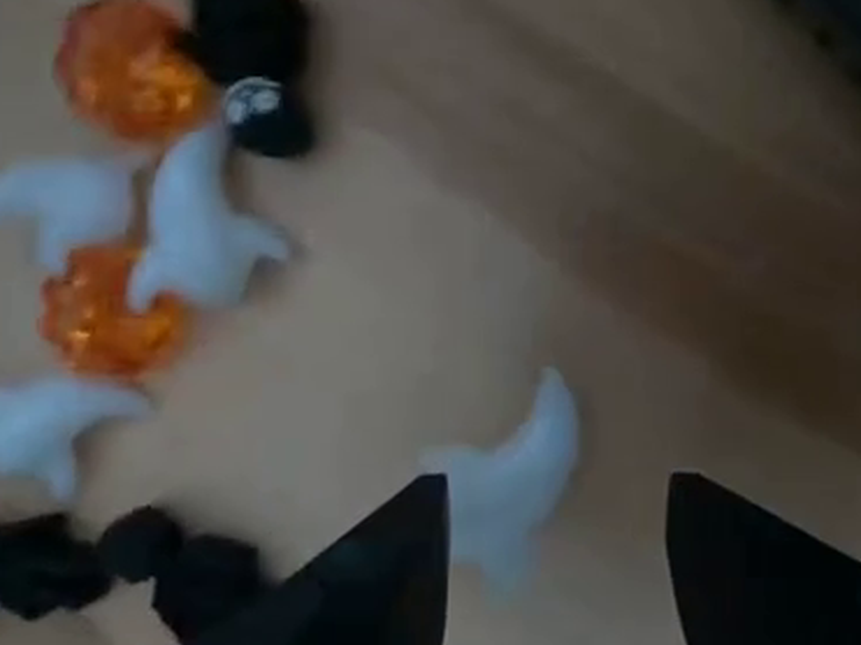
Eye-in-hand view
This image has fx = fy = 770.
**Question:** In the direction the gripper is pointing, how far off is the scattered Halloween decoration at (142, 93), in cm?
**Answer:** Still 4.2 cm.

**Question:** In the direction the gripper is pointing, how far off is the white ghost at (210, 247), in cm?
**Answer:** Still 2.8 cm.

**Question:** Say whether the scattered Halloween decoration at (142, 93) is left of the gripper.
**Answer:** Yep

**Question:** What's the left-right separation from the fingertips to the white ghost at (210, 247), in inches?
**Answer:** It's 2.2 in to the left.

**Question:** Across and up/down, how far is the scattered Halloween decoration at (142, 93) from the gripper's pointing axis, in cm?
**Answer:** The gripper should go 6.9 cm to the left and 5.4 cm up.

